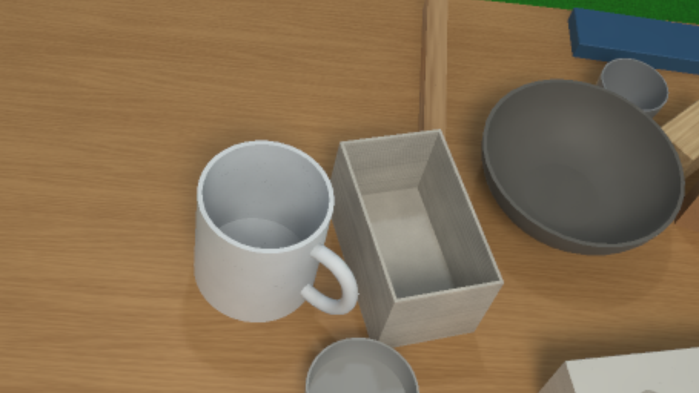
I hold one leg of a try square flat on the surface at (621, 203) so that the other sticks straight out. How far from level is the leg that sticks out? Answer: 57 degrees
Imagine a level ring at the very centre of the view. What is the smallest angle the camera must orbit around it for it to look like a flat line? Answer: 54 degrees
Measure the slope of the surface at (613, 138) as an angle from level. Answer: 52 degrees
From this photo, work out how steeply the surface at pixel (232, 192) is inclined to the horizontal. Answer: 90 degrees
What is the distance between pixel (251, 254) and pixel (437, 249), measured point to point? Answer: 0.17 m
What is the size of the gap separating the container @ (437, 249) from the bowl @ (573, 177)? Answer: 0.03 m
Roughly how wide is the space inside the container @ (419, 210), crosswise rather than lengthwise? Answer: 0.07 m
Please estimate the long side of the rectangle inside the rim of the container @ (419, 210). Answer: 0.12 m
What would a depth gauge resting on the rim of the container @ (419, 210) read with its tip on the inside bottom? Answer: 0.07 m
